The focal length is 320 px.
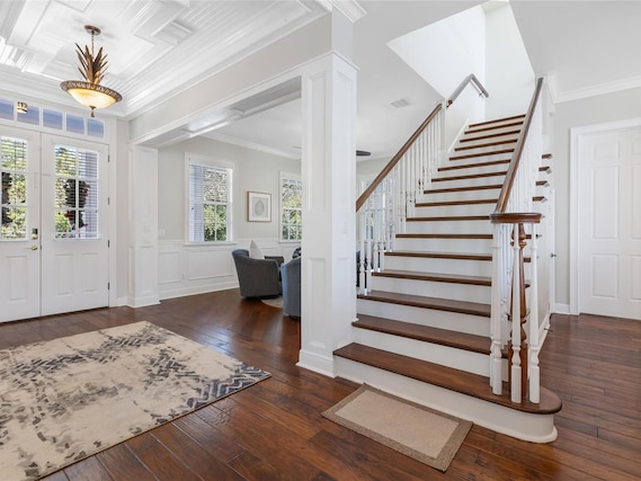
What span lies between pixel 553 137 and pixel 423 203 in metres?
2.12

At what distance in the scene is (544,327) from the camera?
10.9 feet

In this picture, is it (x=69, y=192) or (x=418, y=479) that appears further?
(x=69, y=192)

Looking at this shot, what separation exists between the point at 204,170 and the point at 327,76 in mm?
4150

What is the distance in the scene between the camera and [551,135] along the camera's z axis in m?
4.14

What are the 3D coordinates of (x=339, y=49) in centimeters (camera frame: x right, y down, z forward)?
(15, -152, 257)

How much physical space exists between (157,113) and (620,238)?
6.12 metres

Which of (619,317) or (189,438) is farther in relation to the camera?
(619,317)

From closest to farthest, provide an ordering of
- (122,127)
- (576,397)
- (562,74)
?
(576,397), (562,74), (122,127)

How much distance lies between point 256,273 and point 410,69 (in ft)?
11.7

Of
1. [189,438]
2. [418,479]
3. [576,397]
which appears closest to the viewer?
[418,479]

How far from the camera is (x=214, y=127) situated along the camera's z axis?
4.13 metres

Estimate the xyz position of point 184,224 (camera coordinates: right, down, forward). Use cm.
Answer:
(-240, -28, 576)

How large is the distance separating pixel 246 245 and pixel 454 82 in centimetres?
468

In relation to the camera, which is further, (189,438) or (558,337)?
(558,337)

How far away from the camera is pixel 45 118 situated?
427 cm

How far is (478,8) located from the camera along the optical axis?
6121 mm

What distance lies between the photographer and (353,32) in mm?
2887

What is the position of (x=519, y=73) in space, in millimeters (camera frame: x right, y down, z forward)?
(3684, -3077, 5934)

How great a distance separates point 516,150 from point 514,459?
7.11 feet

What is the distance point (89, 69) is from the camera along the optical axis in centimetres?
309

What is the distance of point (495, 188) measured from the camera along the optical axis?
351cm

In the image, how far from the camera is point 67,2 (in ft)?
8.71
